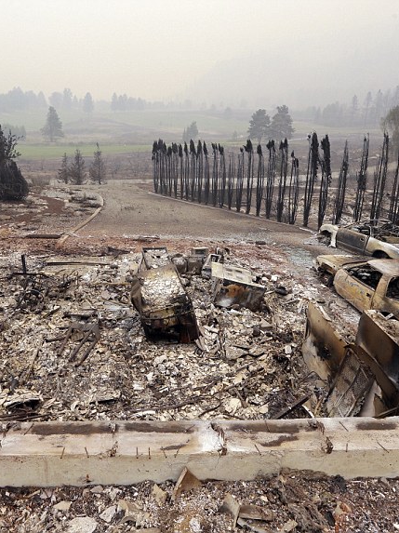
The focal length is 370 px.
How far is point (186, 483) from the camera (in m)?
2.65
